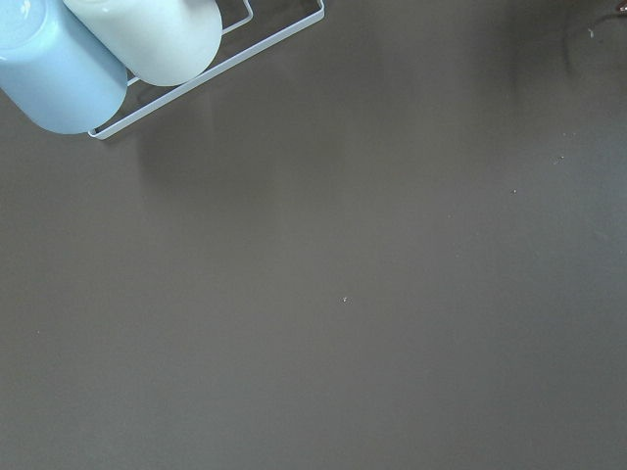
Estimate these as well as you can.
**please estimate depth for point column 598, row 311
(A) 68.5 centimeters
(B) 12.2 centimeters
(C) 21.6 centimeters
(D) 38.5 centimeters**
D

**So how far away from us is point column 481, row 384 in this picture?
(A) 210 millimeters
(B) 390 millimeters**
B

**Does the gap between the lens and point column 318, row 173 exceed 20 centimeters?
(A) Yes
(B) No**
A

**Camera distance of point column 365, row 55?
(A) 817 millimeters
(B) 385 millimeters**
B

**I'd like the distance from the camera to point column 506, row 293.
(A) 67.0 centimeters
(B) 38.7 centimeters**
B

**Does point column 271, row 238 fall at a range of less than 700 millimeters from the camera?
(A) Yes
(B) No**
A

